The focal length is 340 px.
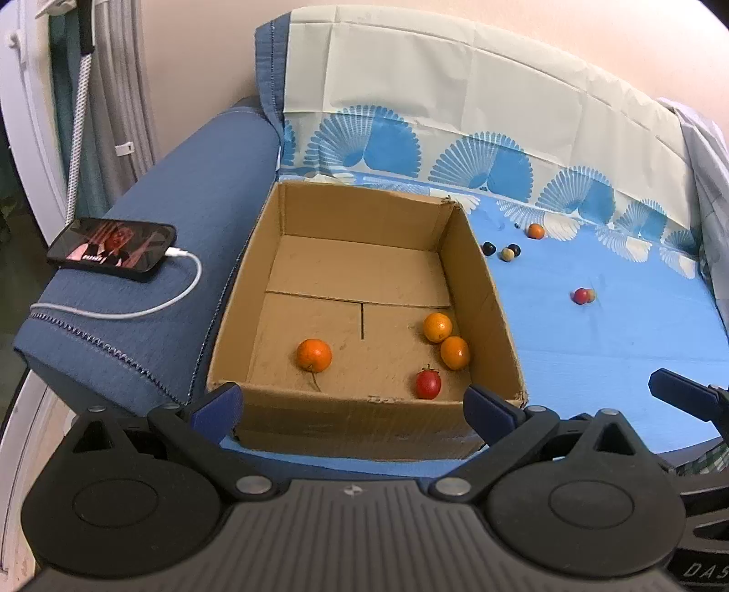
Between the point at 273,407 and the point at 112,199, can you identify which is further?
the point at 112,199

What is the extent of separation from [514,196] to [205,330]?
2.484ft

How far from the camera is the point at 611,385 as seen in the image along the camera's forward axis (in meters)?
0.43

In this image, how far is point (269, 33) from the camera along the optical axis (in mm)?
538

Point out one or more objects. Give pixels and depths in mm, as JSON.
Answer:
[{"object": "open cardboard box", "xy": [487, 283], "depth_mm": 380}, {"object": "small red fruit", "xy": [428, 384], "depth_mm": 360}, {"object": "phone", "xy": [111, 248], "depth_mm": 282}]

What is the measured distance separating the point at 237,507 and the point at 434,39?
806 mm

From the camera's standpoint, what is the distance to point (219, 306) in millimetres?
406

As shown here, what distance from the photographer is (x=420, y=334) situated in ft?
1.45

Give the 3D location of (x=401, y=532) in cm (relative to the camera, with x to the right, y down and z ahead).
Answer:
(0.8, 3.8, 4.7)

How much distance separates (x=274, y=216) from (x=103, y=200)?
0.60m

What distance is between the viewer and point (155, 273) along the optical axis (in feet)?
0.96

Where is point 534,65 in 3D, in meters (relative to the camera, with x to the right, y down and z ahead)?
(0.415, -0.555, 0.556)

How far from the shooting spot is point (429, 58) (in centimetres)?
57.4

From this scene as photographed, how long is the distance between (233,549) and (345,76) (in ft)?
2.51

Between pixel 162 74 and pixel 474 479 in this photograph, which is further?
pixel 162 74

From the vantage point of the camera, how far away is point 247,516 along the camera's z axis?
0.161 ft

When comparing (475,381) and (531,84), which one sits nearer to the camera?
(475,381)

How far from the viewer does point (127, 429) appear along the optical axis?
7.7 cm
